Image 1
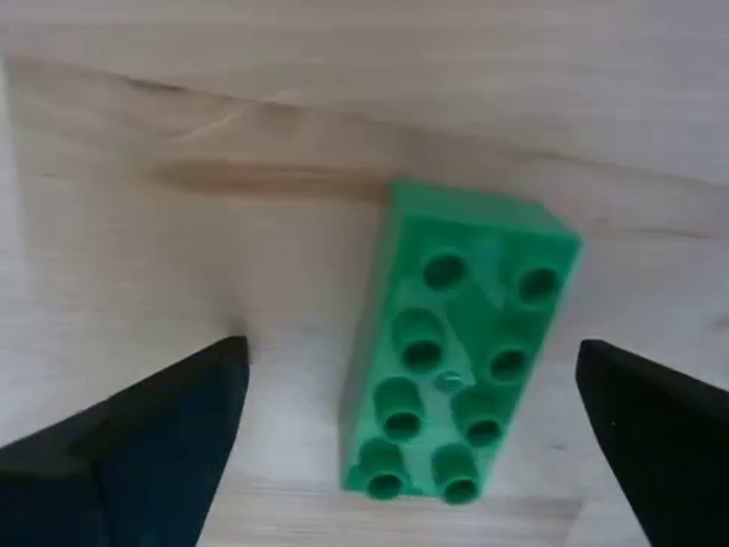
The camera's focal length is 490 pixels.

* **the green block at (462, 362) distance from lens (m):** 0.09
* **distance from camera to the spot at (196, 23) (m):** 0.08
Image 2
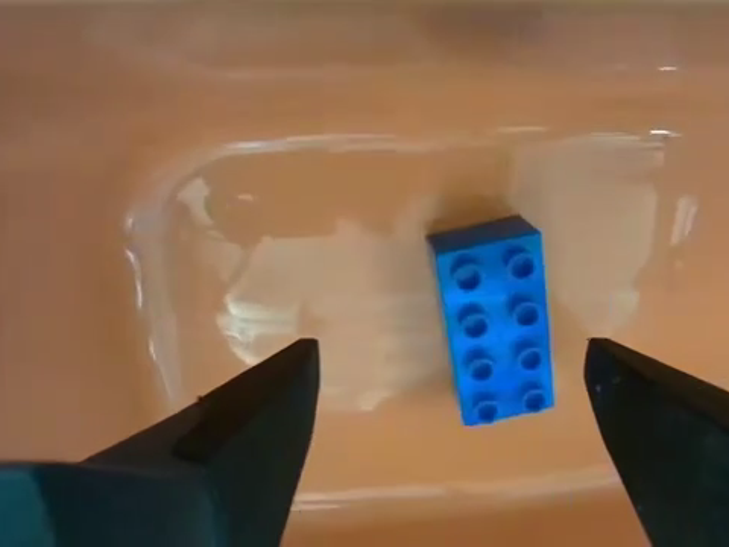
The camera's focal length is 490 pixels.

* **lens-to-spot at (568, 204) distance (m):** 0.17
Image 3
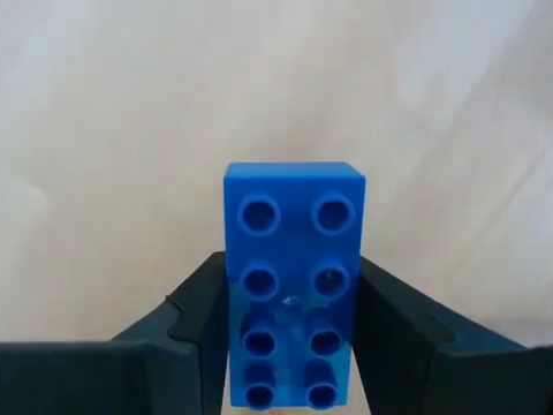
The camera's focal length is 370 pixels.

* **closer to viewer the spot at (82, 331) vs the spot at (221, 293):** spot at (221, 293)
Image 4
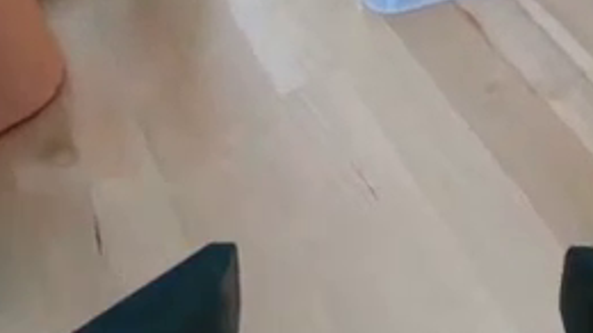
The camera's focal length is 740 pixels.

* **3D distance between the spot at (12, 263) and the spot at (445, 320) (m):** 0.27
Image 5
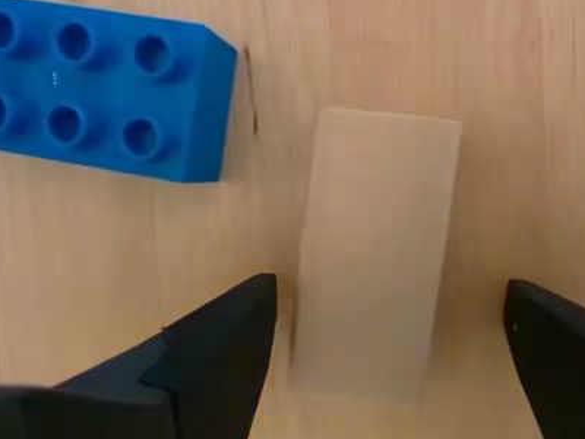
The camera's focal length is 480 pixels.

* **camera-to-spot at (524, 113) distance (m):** 0.10
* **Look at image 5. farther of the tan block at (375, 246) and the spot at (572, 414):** tan block at (375, 246)
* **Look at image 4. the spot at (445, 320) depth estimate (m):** 0.38
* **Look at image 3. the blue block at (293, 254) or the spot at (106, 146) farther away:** spot at (106, 146)
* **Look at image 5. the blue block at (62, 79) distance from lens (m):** 0.10
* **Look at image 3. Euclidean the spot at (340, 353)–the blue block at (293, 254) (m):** 0.03
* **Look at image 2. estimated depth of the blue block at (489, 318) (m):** 0.16
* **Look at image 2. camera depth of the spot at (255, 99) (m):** 0.15
